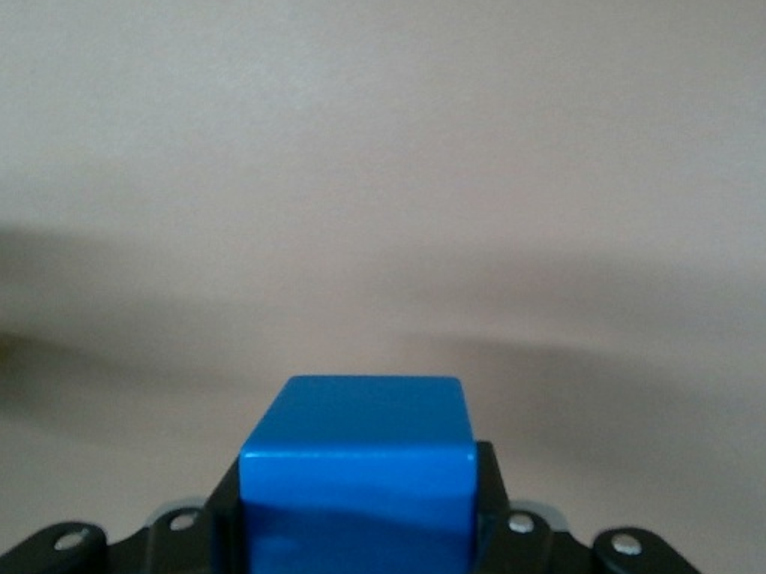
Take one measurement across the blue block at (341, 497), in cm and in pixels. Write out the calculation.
Physical size ≈ 5.1 cm
Edge pixels: (242, 497), (474, 497)
Size in the image = 474 − 242 = 232 px
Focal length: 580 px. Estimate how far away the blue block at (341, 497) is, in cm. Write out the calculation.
Distance = focal length × physical size ÷ size in the image = 580 × 5.1 ÷ 232 = 12.8 cm
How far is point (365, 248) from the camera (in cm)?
31.1
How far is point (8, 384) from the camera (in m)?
0.340
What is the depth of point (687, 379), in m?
0.309
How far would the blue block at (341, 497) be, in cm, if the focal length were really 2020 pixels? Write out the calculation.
Distance = focal length × physical size ÷ size in the image = 2020 × 5.1 ÷ 232 = 44.4 cm
